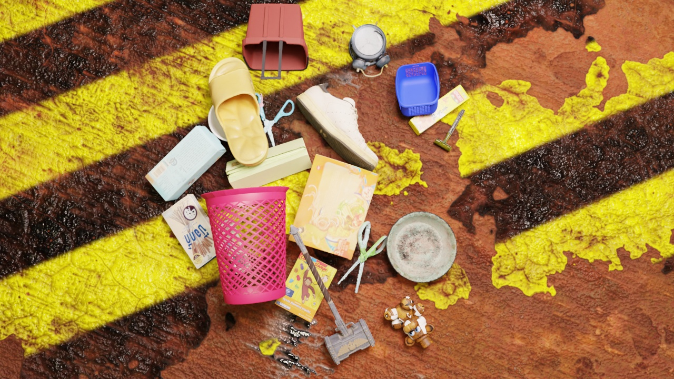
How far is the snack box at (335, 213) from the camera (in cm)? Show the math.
Opposite edges: (347, 163), (319, 250)
True size across the line of sight ≈ 20.0 cm
Size in pixels = √((347 − 319)² + (250 − 163)²) = 91 px
Focal length ≈ 480 px
Depth = focal length × true size / size in pixels = 480 × 20.0 / 91 = 105.5 cm
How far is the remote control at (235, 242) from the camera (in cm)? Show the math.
Opposite edges: (232, 219), (242, 272)
True size across the line of sight ≈ 12.2 cm
Size in pixels = √((242 − 232)² + (272 − 219)²) = 54 px
Depth = focal length × true size / size in pixels = 480 × 12.2 / 54 = 108.4 cm
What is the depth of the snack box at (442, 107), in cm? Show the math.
Opposite edges: (412, 129), (465, 91)
True size across the line of sight ≈ 15.3 cm
Size in pixels = √((465 − 412)² + (129 − 91)²) = 65 px
Depth = focal length × true size / size in pixels = 480 × 15.3 / 65 = 113.0 cm
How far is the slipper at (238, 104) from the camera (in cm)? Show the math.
Opposite edges: (223, 58), (253, 166)
True size across the line of sight ≈ 24.2 cm
Size in pixels = √((253 − 223)² + (166 − 58)²) = 112 px
Depth = focal length × true size / size in pixels = 480 × 24.2 / 112 = 103.7 cm
